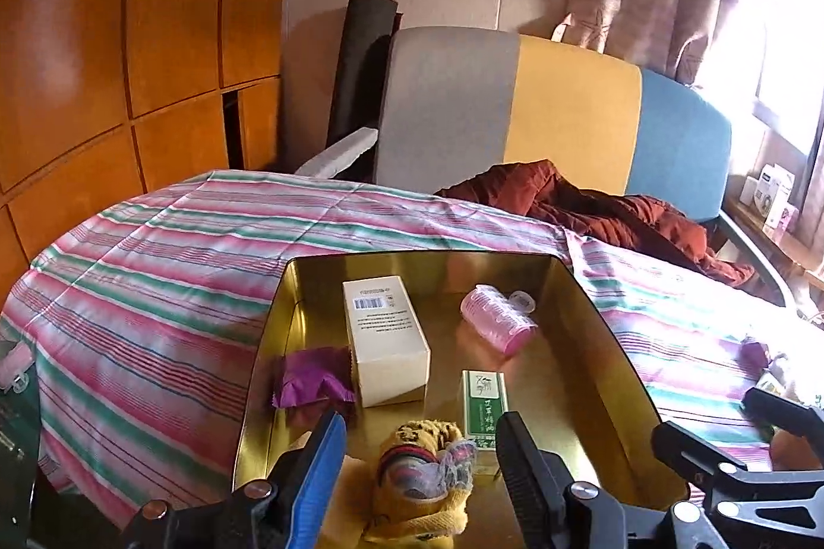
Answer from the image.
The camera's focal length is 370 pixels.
Input: To pan the camera from the purple wrapper toward the pink ribbed roller, which way should it not turn, left or right?
Output: left
Input: Suppose the robot wants the shiny gold tray at x=600, y=335 dead centre in its view. Should it rotate the camera right or left?
Output: right
Input: If the aim is to nudge the purple wrapper so it ends up nearer the pink ribbed roller, should the gripper contact the purple wrapper on its left or right side from the camera's perspective?
Output: left
Input: Nudging the shiny gold tray at x=600, y=335 so it sits further from the image's vertical centre line means moving it which way, left or right?
Output: right
